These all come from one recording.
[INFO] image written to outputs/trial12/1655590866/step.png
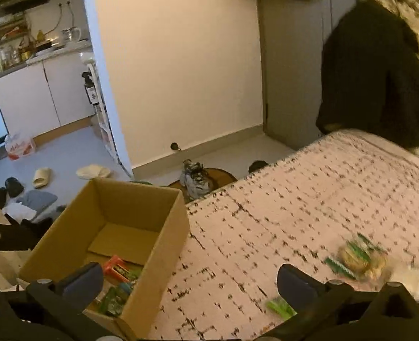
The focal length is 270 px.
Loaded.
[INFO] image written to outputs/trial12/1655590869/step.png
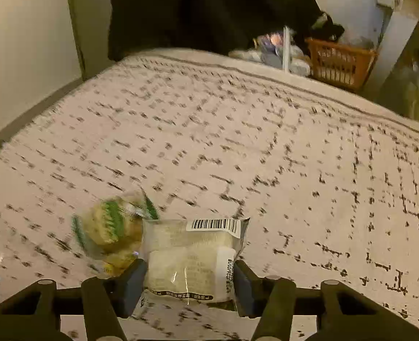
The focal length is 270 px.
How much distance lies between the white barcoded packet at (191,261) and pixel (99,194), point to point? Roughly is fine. roughly 17 centimeters
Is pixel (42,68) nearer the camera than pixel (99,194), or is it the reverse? pixel (99,194)
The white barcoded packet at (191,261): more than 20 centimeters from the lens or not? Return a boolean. false
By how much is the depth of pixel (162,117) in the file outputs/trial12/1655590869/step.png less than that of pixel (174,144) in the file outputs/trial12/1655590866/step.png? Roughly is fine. 113 centimeters
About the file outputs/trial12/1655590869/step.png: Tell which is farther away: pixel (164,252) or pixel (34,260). pixel (34,260)
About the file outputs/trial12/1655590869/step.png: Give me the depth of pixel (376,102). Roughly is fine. roughly 56 centimeters
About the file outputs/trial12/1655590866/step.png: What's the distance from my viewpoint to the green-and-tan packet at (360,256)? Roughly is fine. roughly 32 centimeters
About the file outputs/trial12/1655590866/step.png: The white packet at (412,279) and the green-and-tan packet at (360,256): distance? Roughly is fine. roughly 9 centimeters
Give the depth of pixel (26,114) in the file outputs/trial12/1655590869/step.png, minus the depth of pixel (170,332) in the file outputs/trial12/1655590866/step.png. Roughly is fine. 86 centimeters
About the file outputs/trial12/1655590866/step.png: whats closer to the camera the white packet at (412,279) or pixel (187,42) the white packet at (412,279)
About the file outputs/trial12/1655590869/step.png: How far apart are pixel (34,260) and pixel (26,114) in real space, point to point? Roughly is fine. roughly 127 centimeters
